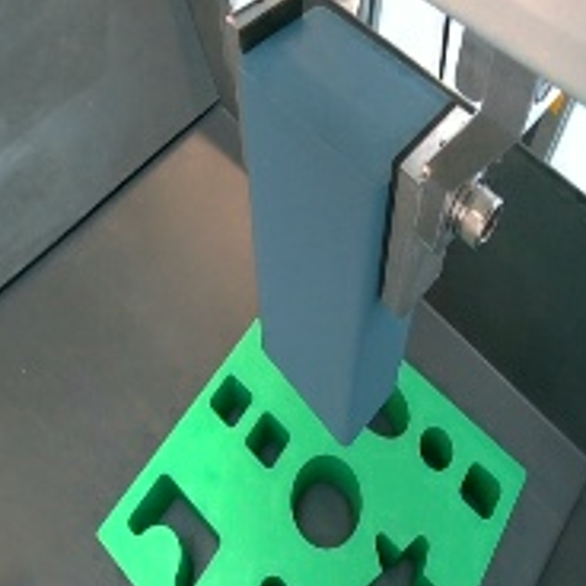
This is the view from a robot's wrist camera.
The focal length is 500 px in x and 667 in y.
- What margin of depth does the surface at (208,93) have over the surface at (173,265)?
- About 8.6 centimeters further away.
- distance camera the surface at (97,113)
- About 53.9 centimeters.
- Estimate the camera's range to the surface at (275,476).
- 37.5 centimeters, roughly.
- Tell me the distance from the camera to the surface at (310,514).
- Estimated at 40.8 centimeters.
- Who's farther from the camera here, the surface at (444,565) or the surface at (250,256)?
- It's the surface at (250,256).
